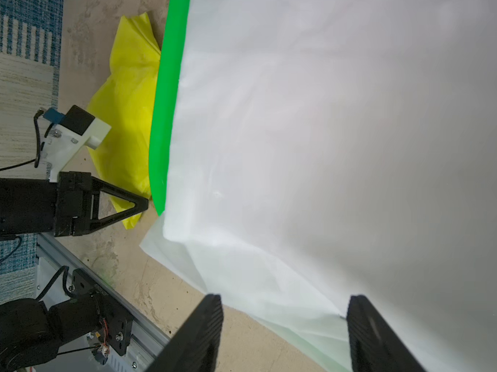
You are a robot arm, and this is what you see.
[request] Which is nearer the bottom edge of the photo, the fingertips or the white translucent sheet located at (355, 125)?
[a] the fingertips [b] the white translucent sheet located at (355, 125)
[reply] a
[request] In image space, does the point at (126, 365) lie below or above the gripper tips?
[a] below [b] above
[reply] a
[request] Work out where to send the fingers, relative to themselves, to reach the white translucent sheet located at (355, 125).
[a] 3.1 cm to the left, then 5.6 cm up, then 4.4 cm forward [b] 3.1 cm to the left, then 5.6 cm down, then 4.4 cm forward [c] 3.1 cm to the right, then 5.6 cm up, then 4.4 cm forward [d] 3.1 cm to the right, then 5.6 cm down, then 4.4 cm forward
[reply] c
